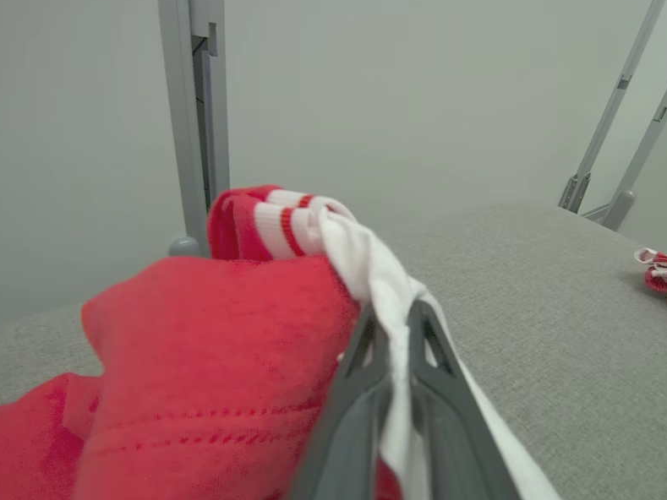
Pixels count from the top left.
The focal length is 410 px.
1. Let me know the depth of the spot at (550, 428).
22.9 centimetres, roughly.
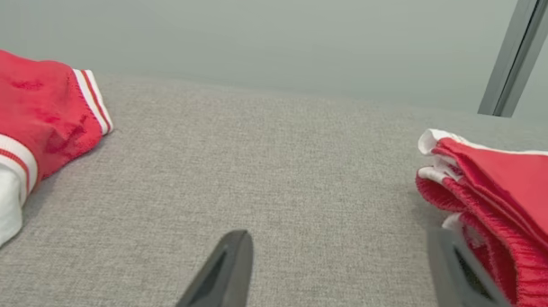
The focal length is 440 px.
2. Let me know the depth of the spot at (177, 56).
70.8 centimetres, roughly.
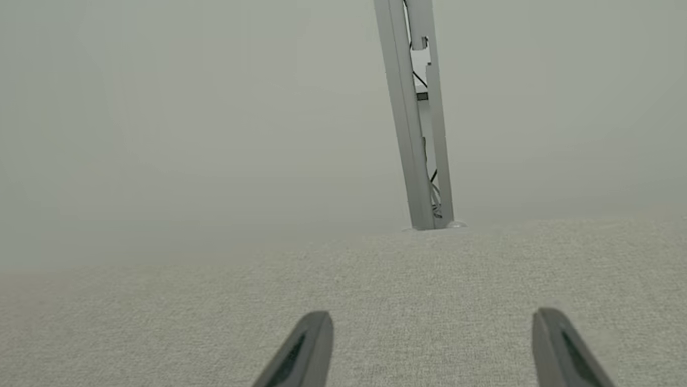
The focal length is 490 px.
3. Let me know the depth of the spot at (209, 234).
83.4 centimetres, roughly.
